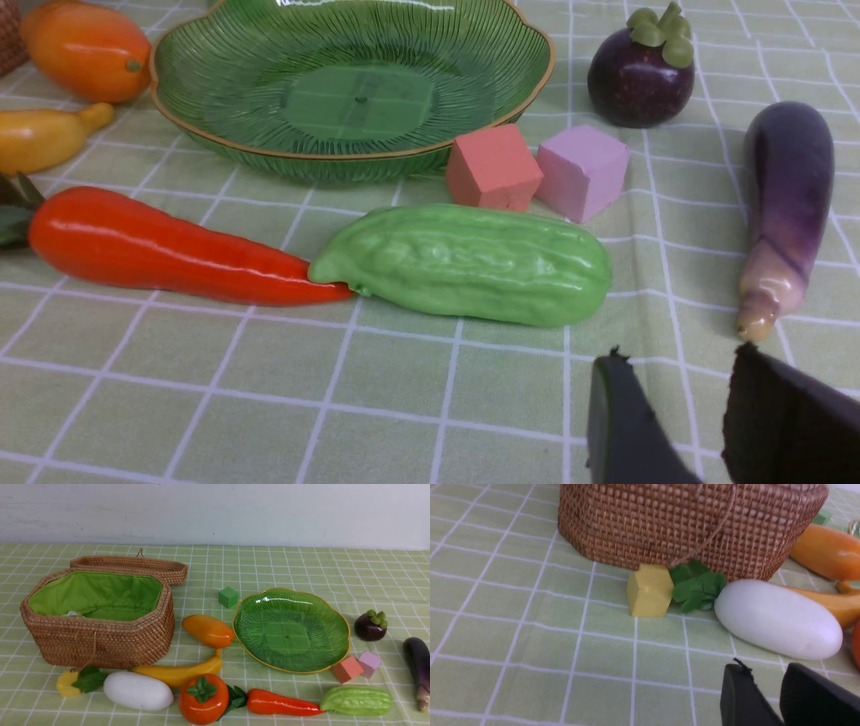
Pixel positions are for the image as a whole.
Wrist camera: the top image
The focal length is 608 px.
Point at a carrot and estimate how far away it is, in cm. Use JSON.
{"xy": [167, 248], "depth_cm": 27.0}
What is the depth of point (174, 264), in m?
0.27
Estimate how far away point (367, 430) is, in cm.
23.7
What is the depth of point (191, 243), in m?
0.27
